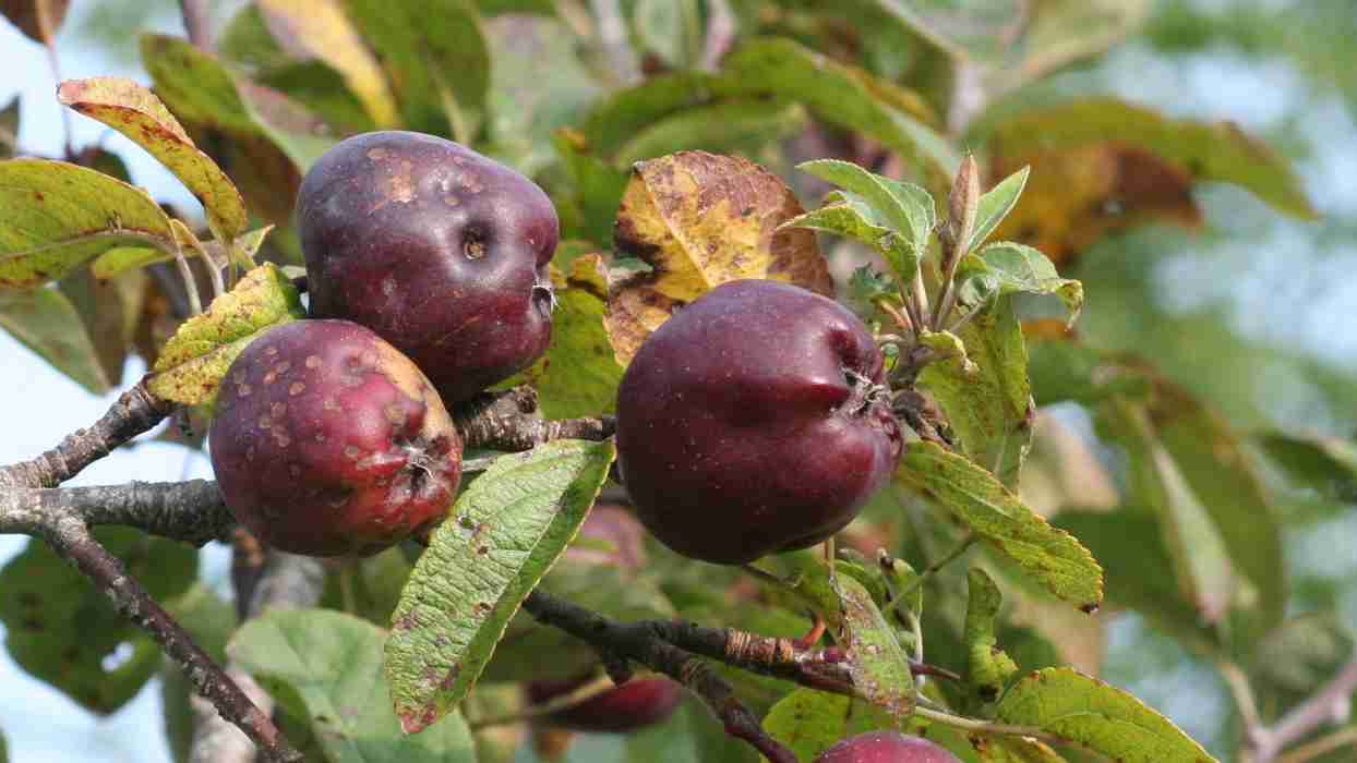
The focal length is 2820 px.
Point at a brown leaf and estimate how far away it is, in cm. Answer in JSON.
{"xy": [703, 238], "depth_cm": 71.5}
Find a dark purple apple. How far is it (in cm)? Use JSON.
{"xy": [753, 423], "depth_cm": 64.3}
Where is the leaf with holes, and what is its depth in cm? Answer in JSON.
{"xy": [484, 571], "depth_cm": 63.6}
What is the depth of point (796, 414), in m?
0.641
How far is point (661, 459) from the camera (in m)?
0.648
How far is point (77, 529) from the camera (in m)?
0.635
